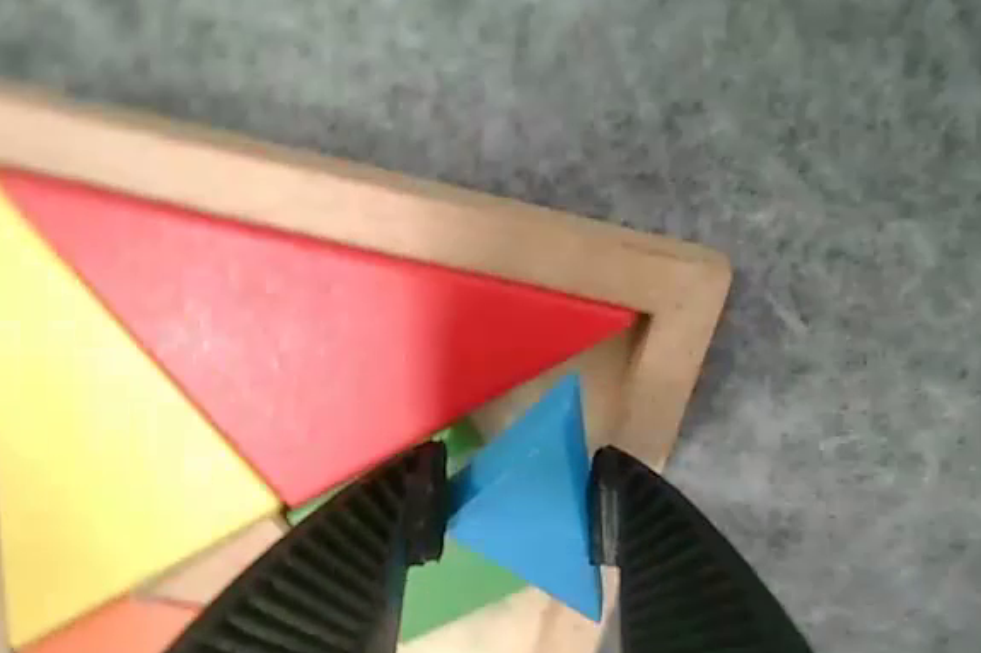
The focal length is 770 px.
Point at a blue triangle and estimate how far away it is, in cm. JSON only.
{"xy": [521, 493], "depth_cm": 11.4}
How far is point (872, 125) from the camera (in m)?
0.116
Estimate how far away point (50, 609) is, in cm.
15.1
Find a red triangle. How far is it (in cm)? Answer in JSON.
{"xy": [328, 355], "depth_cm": 12.5}
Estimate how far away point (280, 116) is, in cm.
12.0
